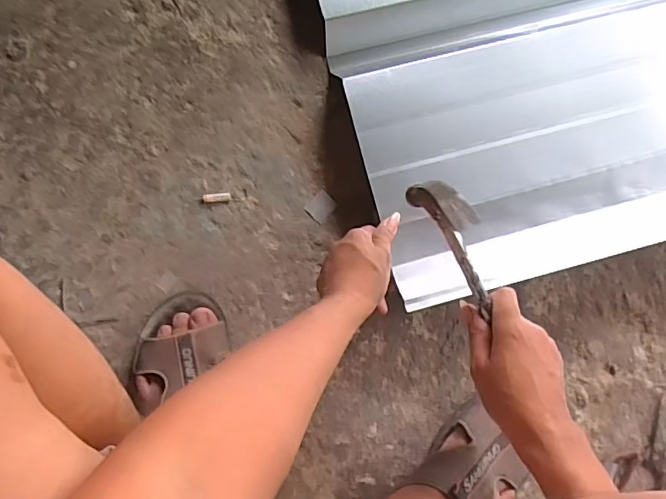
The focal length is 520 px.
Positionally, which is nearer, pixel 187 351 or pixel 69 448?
pixel 69 448

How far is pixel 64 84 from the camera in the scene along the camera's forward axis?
1.950 feet

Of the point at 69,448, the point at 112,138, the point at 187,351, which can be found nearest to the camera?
the point at 69,448

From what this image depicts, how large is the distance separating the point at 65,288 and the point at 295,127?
31.6 cm

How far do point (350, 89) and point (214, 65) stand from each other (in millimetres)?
165

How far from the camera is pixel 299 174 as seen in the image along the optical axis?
60.8 cm

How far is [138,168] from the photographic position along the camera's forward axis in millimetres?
597

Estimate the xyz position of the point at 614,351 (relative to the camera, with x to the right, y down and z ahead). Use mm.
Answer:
(344, 125, 636)

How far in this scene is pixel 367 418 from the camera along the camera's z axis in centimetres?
60.3

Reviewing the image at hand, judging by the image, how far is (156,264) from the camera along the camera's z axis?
593 mm

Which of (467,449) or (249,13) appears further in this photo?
(249,13)

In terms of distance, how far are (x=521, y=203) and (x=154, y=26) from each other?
469 mm

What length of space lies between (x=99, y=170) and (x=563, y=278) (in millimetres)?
562

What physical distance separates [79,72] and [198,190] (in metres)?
0.193

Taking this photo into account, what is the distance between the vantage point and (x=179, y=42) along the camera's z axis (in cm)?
60.4

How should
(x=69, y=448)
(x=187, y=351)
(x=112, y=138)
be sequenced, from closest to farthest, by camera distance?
(x=69, y=448) < (x=187, y=351) < (x=112, y=138)

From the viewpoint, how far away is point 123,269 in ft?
1.935

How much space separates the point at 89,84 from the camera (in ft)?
1.961

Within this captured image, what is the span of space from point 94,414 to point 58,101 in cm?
43.6

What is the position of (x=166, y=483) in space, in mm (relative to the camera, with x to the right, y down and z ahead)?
(-78, 110, 244)

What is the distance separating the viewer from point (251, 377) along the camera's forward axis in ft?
1.060

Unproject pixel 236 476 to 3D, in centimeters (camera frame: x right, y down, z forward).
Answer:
(-5.1, 12.0, 27.4)

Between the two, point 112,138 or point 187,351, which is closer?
point 187,351
